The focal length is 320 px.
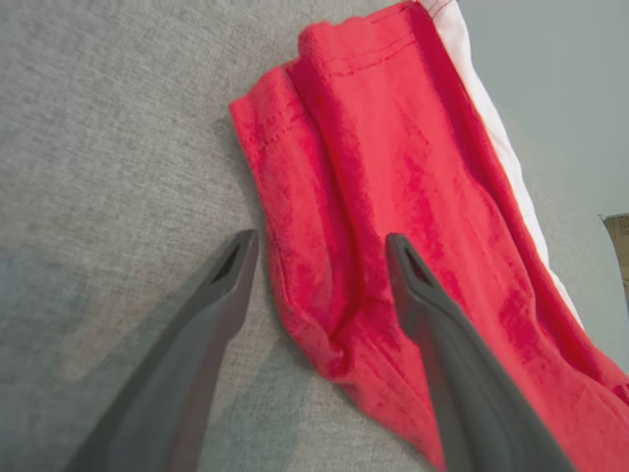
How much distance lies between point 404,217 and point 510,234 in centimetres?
7.9

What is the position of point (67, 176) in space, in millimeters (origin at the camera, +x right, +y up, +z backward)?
(-61, 15, -76)

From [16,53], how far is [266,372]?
109 mm

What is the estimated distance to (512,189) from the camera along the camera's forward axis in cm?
17.0

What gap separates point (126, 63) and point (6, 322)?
7.3 cm

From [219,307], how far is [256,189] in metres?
0.05

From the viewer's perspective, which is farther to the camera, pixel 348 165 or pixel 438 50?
pixel 438 50

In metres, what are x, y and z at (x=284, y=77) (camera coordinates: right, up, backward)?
(-0.010, 0.052, -0.102)

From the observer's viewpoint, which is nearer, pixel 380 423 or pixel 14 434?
pixel 14 434

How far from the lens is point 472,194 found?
162mm

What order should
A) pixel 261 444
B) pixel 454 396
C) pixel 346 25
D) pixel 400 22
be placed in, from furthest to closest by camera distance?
pixel 400 22
pixel 346 25
pixel 261 444
pixel 454 396

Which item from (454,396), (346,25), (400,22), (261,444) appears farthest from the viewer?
(400,22)

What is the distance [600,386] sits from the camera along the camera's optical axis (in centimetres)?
17.1

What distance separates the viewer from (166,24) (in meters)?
0.10

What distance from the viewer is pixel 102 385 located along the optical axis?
75 millimetres

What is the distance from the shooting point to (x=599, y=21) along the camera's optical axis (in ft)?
1.48

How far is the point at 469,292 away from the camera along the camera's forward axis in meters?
0.14

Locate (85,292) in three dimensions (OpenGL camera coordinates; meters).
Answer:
(-0.055, -0.014, -0.076)

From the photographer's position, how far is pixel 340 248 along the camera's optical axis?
11.3 centimetres

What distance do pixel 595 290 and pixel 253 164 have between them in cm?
41.0

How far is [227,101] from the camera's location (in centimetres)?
10.5

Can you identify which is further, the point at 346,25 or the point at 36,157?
the point at 346,25

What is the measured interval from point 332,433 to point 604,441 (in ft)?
0.47
